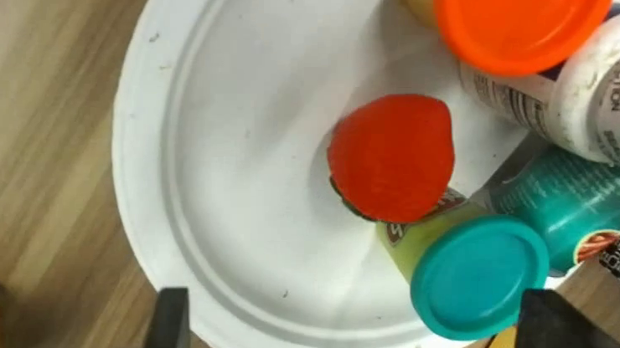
What's the z-distance of point column 400, row 308 from the camera? (in centimeters)
=> 27.9
Find the depth of the white plate near column 254, row 163. (in centimeters)
=> 23.6
Point column 69, row 250 is less than 10 centimeters from camera, true? Return a boolean.
=> False
Checking: how far is the teal-lidded tub near column 480, row 276 from my camera right now? (in centimeters)
=> 22.3
Depth check: is point column 158, row 24 in front of point column 235, row 212 from the camera's point of view? Return a boolean.
=> True
What is the depth value of the green can near column 581, row 200? (in centimeters)
=> 23.3
What is the distance between the green can near column 581, row 200 and the teal-lidded tub near column 480, row 276, measured point to point? (in centimeters)
=> 4.7
